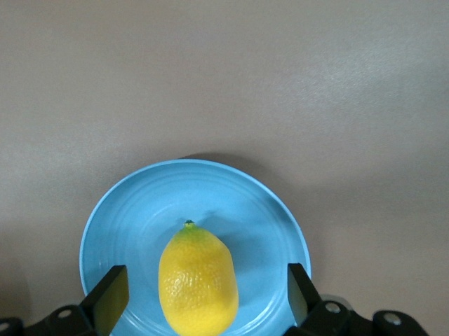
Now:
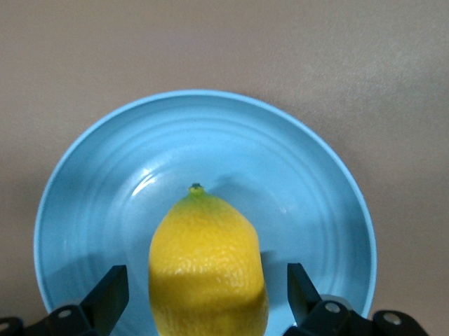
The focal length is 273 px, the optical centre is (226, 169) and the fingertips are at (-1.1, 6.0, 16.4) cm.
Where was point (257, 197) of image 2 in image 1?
[232, 224]
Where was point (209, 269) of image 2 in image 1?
[196, 279]
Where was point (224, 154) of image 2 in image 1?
[210, 196]
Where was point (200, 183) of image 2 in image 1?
[192, 219]
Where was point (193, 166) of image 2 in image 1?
[188, 204]
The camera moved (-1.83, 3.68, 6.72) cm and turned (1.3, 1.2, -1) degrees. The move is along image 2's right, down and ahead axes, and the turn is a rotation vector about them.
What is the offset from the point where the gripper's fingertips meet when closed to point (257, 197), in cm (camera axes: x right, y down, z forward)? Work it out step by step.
Same point in image 1: (232, 224)
Lens distortion: small
Corrected for the turn = (232, 224) rotated by (-1.3, -1.2, 1) degrees = (225, 231)
Shift in y = 231 - 197 = 34 px
Pixels from centre = 231 - 169 = 62 px
Depth = (focal length * move down - pixels from centre * move ahead) / shift = (273 * 3.68 - 62 * 6.72) / 34 = (1004.64 - 416.64) / 34 = 588 / 34 = 17.3 cm
Right of the camera = (x - centre x) * depth / focal length = (257 - 226) * 17.3 / 273 = 2.0 cm
Down from the camera = (y - centre y) * depth / focal length = (197 - 169) * 17.3 / 273 = 1.8 cm
Offset = (right, down, depth) - fingertips = (2.0, 1.8, 17.3) - (-1.1, 6.0, 16.4) = (3.1, -4.2, 0.9) cm
Between the fingers? no
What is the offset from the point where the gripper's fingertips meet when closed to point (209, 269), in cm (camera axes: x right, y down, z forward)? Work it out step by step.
Same point in image 1: (196, 279)
Lens distortion: small
Corrected for the turn = (196, 279) rotated by (-1.3, -1.2, 1) degrees = (188, 286)
Shift in x = 188 - 209 = -21 px
Pixels from centre = 188 - 226 = -38 px
Depth = (focal length * move right - pixels from centre * move ahead) / shift = (273 * (-1.83) - (-38) * 6.72) / (-21) = (-499.59 - (-255.36)) / (-21) = -244.23 / (-21) = 11.6 cm
Right of the camera = (x - centre x) * depth / focal length = (209 - 226) * 11.6 / 273 = -0.7 cm
Down from the camera = (y - centre y) * depth / focal length = (269 - 169) * 11.6 / 273 = 4.2 cm
Offset = (right, down, depth) - fingertips = (-0.7, 4.2, 11.6) - (-1.1, 6.0, 16.4) = (0.4, -1.8, -4.8) cm
Between the fingers? no
